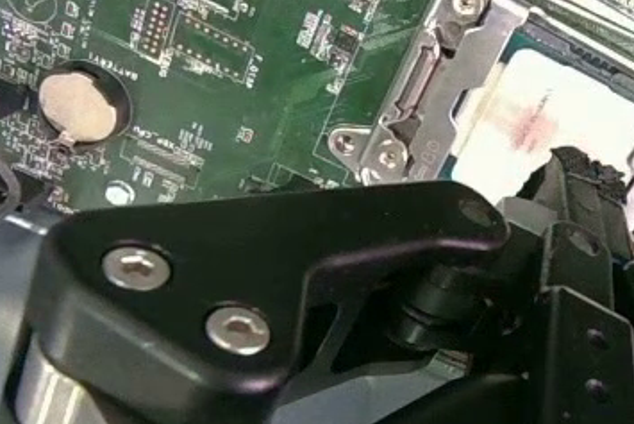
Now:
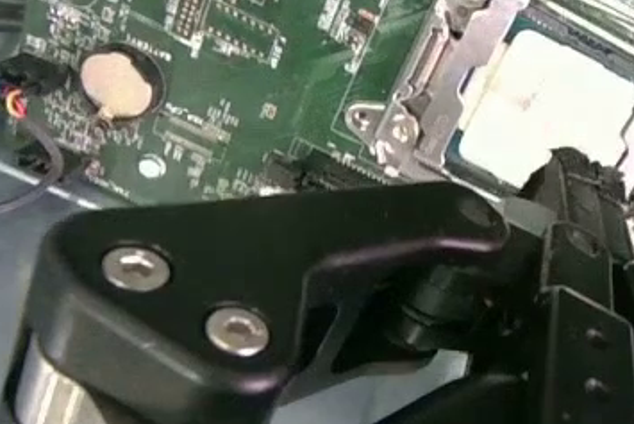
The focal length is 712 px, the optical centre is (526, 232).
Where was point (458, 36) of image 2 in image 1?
[450, 55]
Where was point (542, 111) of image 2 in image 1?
[542, 136]
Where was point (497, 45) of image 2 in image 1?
[493, 64]
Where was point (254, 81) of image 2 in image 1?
[228, 102]
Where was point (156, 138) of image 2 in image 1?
[124, 163]
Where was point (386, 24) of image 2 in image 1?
[371, 41]
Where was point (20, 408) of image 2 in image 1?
on the gripper
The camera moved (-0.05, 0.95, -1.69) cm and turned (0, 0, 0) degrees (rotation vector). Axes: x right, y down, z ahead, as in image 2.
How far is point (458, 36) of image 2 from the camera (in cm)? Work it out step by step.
Match in image 1: (450, 55)
Lens distortion: small
Without the rotation = (450, 55) rotated by (0, 0, 0) degrees = (450, 55)
Shift in y = 55 - 36 = 19 px
Pixels from centre = 55 - 232 = -177 px
Depth = (focal length * move down - pixels from centre * move ahead) / shift = (712 * 0.95 - (-177) * (-1.69)) / 19 = (676.4 - 299.13) / 19 = 377.27 / 19 = 19.9 cm
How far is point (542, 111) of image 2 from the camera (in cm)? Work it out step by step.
Match in image 1: (542, 136)
Lens distortion: small
Without the rotation = (542, 136) rotated by (0, 0, 0) degrees = (542, 136)
Shift in y = 136 - 111 = 25 px
Pixels from centre = 136 - 232 = -96 px
Depth = (focal length * move down - pixels from centre * move ahead) / shift = (712 * 0.95 - (-96) * (-1.69)) / 25 = (676.4 - 162.24) / 25 = 514.16 / 25 = 20.6 cm
